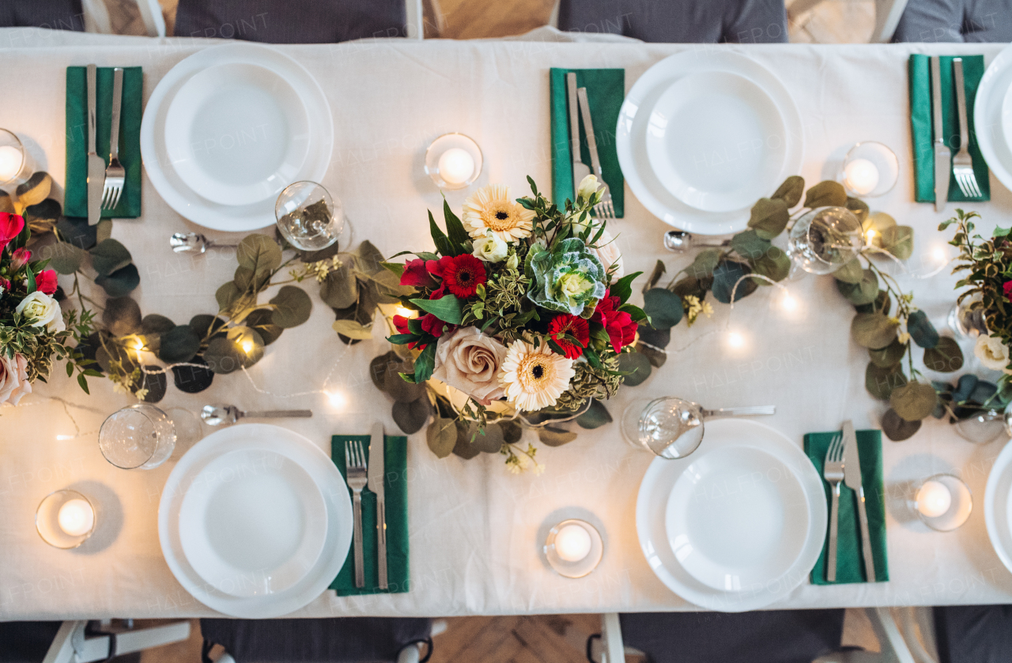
The distance from the camera to the silverware set at 375,484 is 99.7 centimetres.
The z-distance from the camera to the silver knife at 380,497 is 99.4 centimetres.
In camera coordinates, the silver fork at 835,504 has a depth of 101.3 centimetres.
The distance separating the green cloth napkin at 371,521 and the silver knife at 380,497 is roughly 3.9 centimetres.
The green cloth napkin at 371,521 sits 100.0 centimetres from the camera.
The depth of point 740,486 is 99.6 centimetres.
